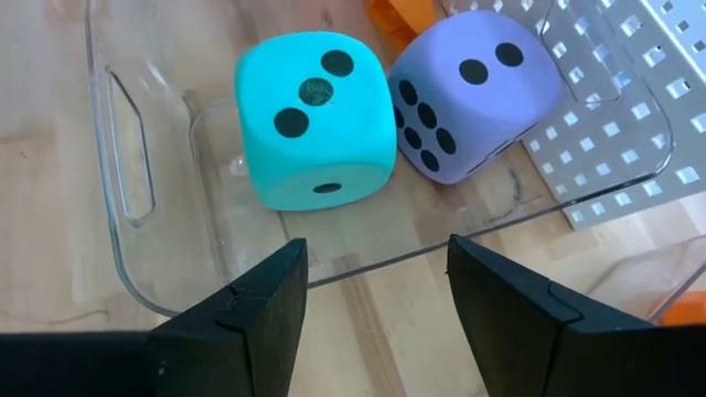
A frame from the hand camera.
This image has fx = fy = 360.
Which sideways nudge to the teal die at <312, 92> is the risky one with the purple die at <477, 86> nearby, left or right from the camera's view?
right
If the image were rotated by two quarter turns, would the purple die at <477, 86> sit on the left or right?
left
